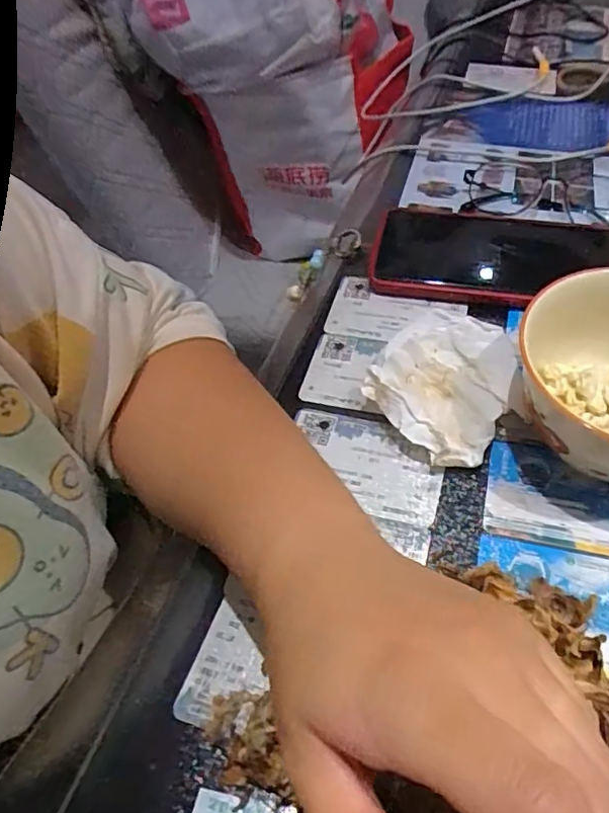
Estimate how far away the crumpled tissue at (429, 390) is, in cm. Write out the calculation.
Edge pixels: (502, 329), (432, 464)
Physical size ~ 8.6 cm
Size in pixels = sqrt((502 - 432)**2 + (464 - 329)**2) = 152 px
Focal length ~ 590 px
Depth = focal length * physical size / size in pixels = 590 * 8.6 / 152 = 33.4 cm
